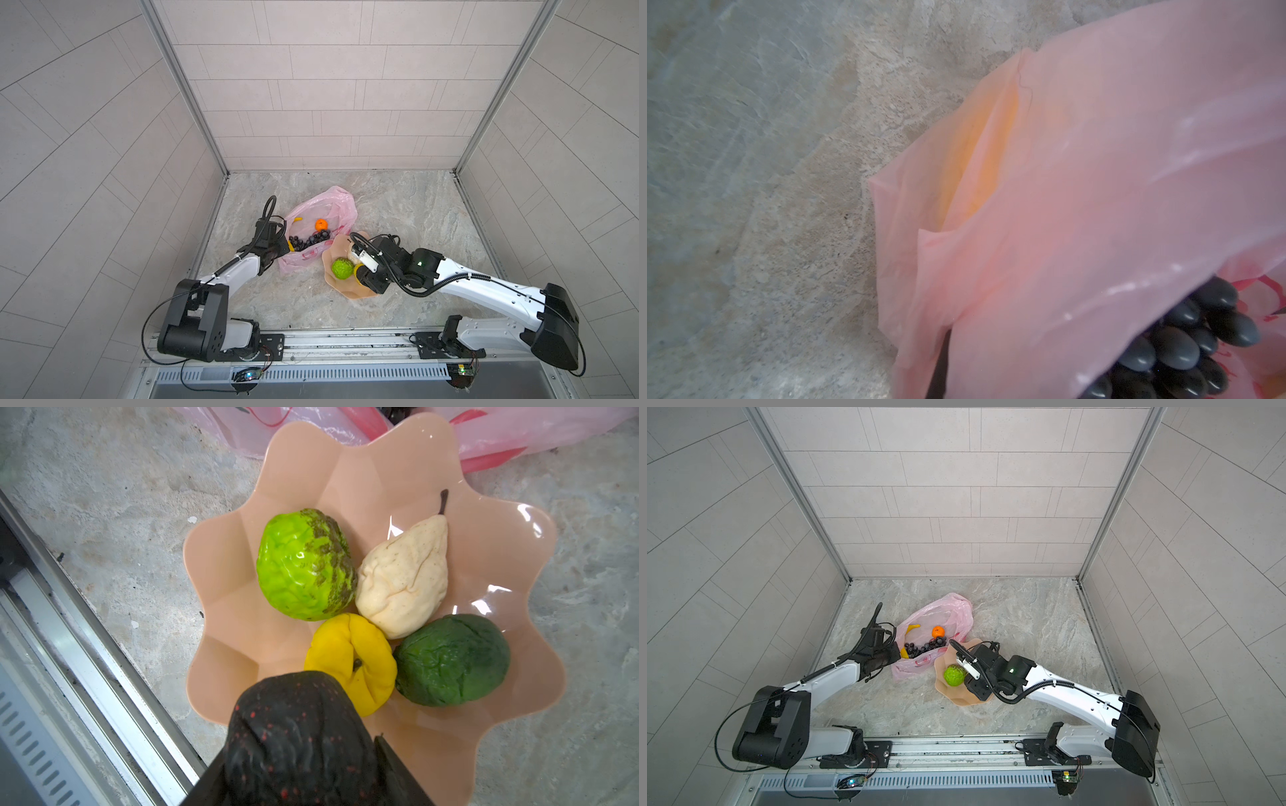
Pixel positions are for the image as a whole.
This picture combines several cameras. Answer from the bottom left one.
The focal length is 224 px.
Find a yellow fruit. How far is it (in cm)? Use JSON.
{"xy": [353, 659], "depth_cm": 15.0}
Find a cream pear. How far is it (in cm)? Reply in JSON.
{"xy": [404, 580], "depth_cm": 14.7}
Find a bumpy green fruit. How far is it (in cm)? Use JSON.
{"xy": [303, 565], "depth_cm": 13.8}
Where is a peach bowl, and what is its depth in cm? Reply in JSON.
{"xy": [345, 476], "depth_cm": 17.4}
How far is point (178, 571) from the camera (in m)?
0.222
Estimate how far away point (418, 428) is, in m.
0.151
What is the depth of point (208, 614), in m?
0.167
